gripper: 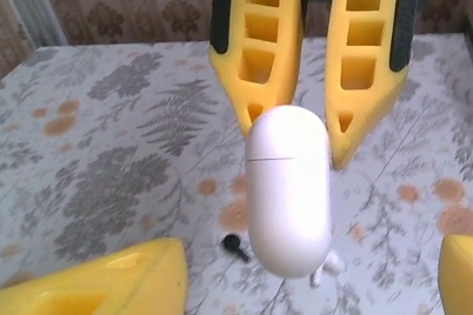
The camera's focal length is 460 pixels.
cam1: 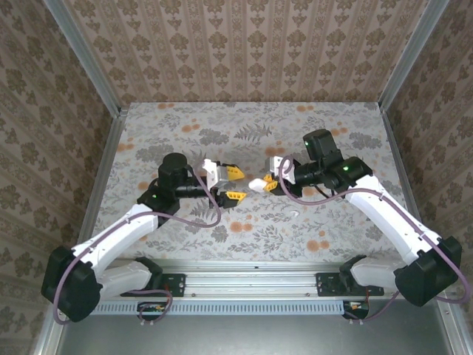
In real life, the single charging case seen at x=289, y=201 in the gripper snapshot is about 43 millimetres long.
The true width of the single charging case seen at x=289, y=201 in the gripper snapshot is 21 millimetres.
